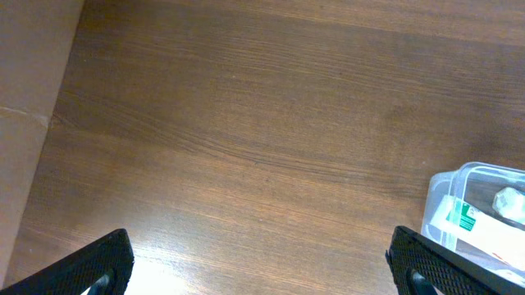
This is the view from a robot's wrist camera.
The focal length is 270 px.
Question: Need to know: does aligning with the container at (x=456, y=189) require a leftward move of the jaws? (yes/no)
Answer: no

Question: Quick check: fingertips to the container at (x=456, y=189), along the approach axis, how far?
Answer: approx. 208 mm

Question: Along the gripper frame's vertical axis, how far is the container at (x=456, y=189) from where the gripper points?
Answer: down: 123 mm

